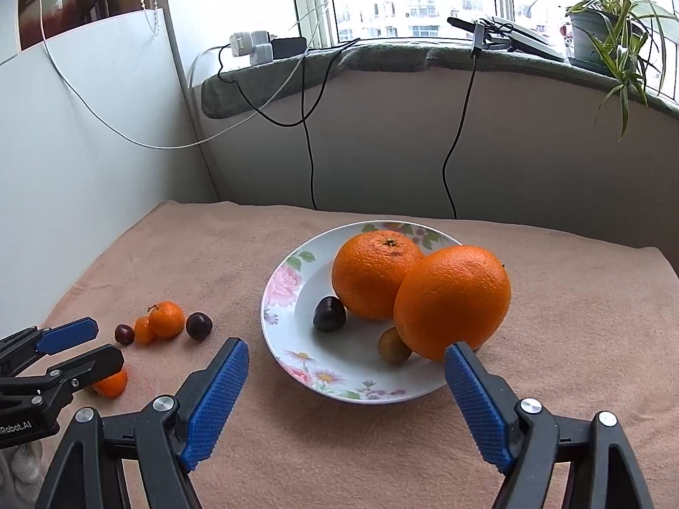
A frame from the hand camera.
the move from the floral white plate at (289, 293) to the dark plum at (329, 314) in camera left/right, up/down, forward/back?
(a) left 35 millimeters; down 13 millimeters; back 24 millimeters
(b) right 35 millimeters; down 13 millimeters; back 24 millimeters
(b) right 35 millimeters; down 13 millimeters; back 24 millimeters
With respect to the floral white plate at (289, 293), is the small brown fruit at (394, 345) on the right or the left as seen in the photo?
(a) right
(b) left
(a) right
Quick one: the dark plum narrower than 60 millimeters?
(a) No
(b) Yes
(b) Yes
